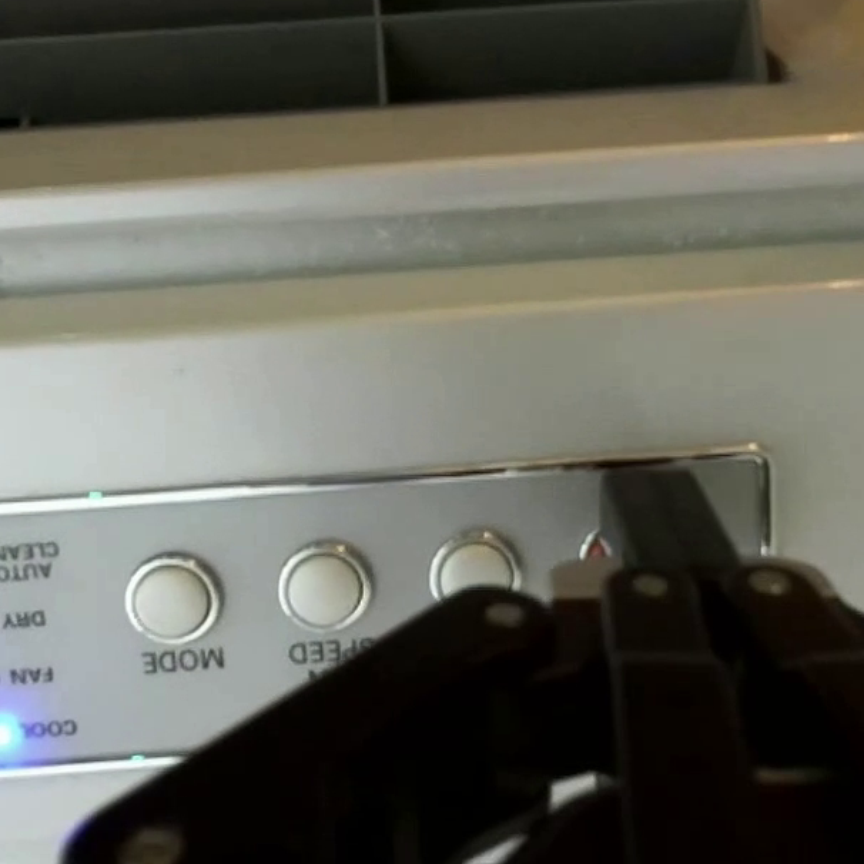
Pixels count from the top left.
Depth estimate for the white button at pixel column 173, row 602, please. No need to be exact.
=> Its depth is about 18 centimetres.
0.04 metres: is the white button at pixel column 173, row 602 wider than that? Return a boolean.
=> False
